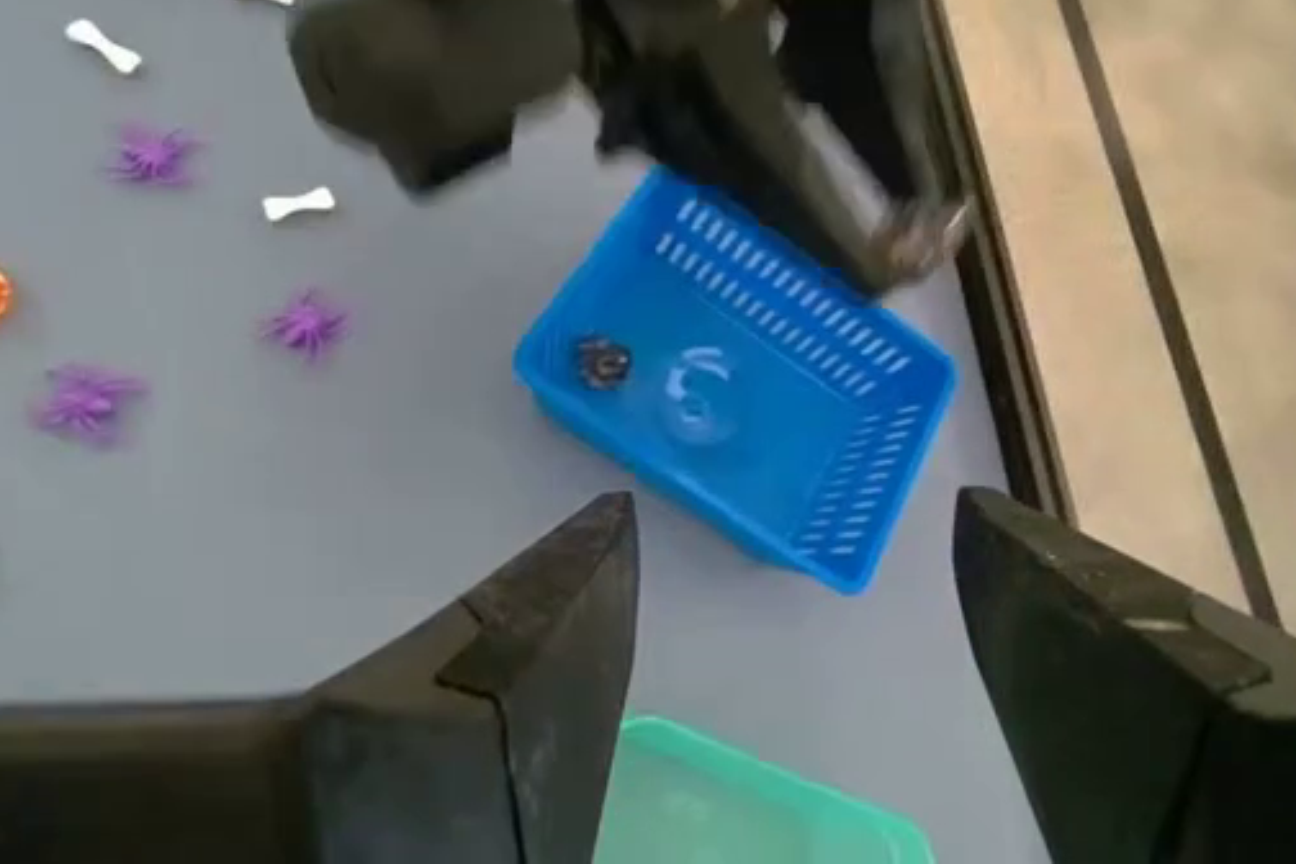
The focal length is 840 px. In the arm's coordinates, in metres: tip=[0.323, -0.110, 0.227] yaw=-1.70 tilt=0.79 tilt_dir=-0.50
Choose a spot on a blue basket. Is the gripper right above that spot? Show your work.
Blue basket: pixel (816, 405)
Spot straight below the gripper: (532, 659)
Error right in the picture ~ 0.120 m
Error up in the picture ~ 0.115 m
Picture right, in the arm's axes = (cos(yaw), sin(yaw)) = (cos(-1.70), sin(-1.70)) = (-0.129, -0.992)
Picture up, in the arm's axes = (-sin(yaw), cos(yaw)) = (0.992, -0.129)
Move = error right * picture right + error up * picture up = 0.120 * (-0.129, -0.992) + 0.115 * (0.992, -0.129) = (0.099, -0.134) m
Target = tip + move = (0.323, -0.110) + (0.099, -0.134) = (0.422, -0.244) m
Distance to move = sqrt(0.099**2 + (-0.134)**2) = 0.167 m
Lined up (within 0.02 m)? 0.167 >= 0.02, so no
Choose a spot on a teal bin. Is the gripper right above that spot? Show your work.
Teal bin: pixel (708, 808)
Spot straight below the gripper: (532, 659)
Error right in the picture ~ 0.070 m
Error up in the picture ~ -0.052 m
Picture right, in the arm's axes = (cos(yaw), sin(yaw)) = (cos(-1.70), sin(-1.70)) = (-0.129, -0.992)
Picture up, in the arm's axes = (-sin(yaw), cos(yaw)) = (0.992, -0.129)
Move = error right * picture right + error up * picture up = 0.070 * (-0.129, -0.992) + (-0.052) * (0.992, -0.129) = (-0.061, -0.063) m
Target = tip + move = (0.323, -0.110) + (-0.061, -0.063) = (0.262, -0.173) m
Distance to move = sqrt((-0.061)**2 + (-0.063)**2) = 0.088 m
Lined up (within 0.02 m)? 0.088 >= 0.02, so no
